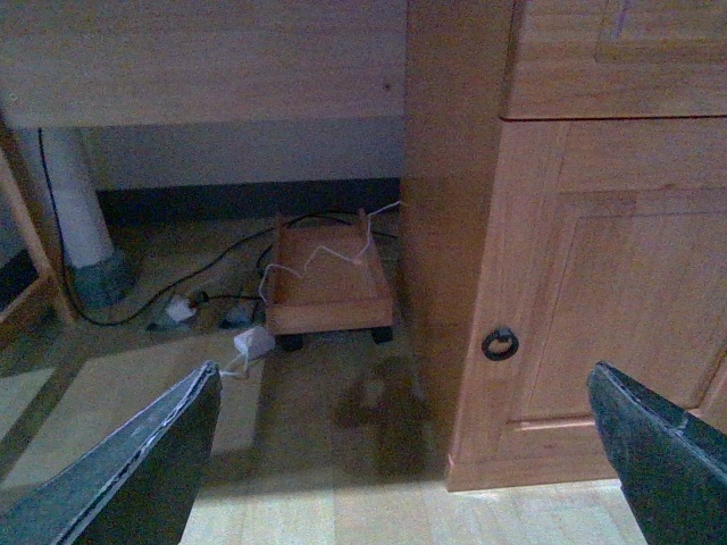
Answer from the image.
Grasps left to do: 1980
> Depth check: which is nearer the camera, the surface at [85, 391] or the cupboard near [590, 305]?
The cupboard near [590, 305], it seems.
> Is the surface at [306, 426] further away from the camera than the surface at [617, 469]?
Yes
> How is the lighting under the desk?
Dim and shadowy
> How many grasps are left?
There are 1980 grasps left to do.
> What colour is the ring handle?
Black
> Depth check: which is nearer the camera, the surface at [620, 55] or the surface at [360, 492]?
The surface at [620, 55], it seems.
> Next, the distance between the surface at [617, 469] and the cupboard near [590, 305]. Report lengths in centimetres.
~44.5 cm
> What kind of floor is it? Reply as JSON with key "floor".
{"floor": "light wood-look planks"}
